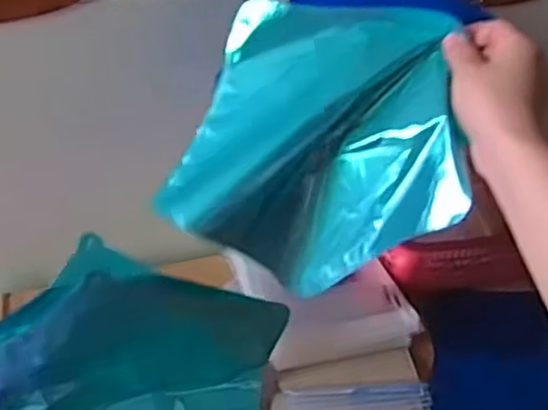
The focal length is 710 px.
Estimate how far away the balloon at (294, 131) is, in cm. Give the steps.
Edges: (154, 200), (473, 200)
Physical size ≈ 22.4 cm
Size in the image = 473 - 154 = 319 px
Depth = focal length * physical size / size in the image = 710 * 22.4 / 319 = 49.9 cm
